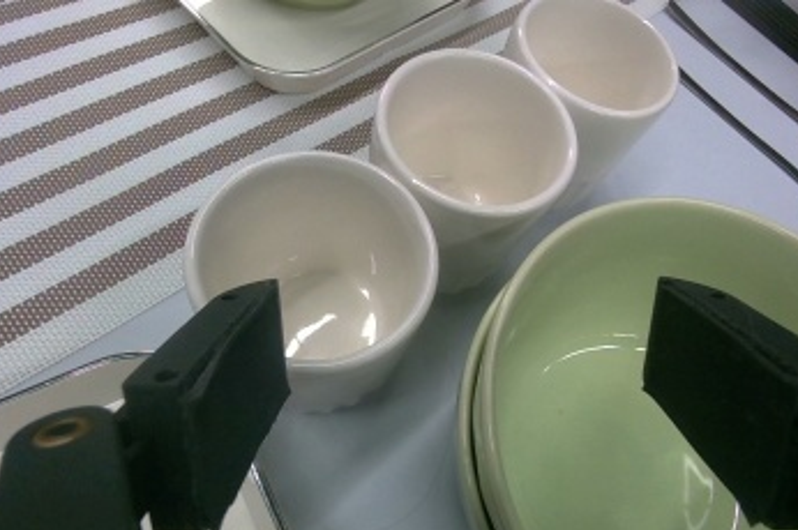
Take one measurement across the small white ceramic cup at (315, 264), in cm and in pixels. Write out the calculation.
Physical size ~ 6.3 cm
Edge pixels: (229, 180), (402, 349)
Apparent size = sqrt((402 - 229)**2 + (349 - 180)**2) = 242 px
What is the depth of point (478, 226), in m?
0.146
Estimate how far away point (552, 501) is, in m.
0.154
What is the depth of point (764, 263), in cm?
14.1
